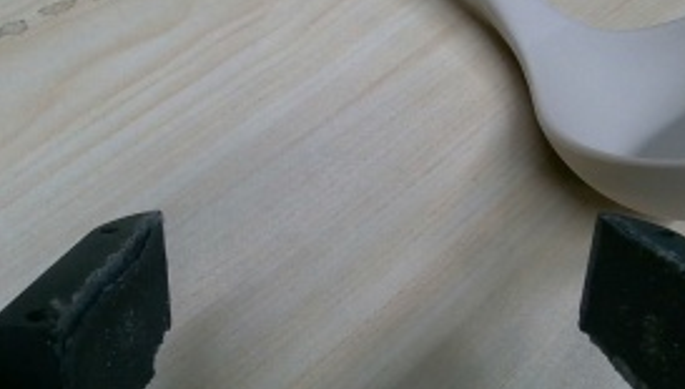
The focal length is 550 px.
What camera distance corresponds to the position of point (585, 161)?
12.2 cm

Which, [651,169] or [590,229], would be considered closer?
[651,169]

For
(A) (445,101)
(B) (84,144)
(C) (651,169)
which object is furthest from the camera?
(A) (445,101)

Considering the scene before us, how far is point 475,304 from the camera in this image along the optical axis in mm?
125

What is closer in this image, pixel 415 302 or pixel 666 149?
pixel 415 302

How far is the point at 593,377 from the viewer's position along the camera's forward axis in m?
0.121

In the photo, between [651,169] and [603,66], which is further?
[603,66]

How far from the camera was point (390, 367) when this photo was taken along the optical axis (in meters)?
0.116

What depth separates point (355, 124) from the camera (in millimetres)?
144

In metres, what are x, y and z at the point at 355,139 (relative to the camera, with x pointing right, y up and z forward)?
(0.003, 0.014, 0.141)

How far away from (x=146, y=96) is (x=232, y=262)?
0.166 feet

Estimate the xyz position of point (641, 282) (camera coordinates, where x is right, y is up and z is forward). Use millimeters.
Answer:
(44, -13, 81)

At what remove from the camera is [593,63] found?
16.3cm

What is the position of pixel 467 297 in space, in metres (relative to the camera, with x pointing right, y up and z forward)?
(0.029, -0.024, 0.126)

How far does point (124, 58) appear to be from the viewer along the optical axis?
0.144 m

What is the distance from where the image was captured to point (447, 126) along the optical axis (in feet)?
0.482

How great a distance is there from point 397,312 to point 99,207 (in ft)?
0.237

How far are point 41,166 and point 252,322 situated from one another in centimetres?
6.3

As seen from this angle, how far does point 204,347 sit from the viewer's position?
113 mm

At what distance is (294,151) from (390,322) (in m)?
0.048

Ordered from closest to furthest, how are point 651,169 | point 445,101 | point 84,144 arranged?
1. point 651,169
2. point 84,144
3. point 445,101

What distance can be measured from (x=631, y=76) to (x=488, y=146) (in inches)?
2.13

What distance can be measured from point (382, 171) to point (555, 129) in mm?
43
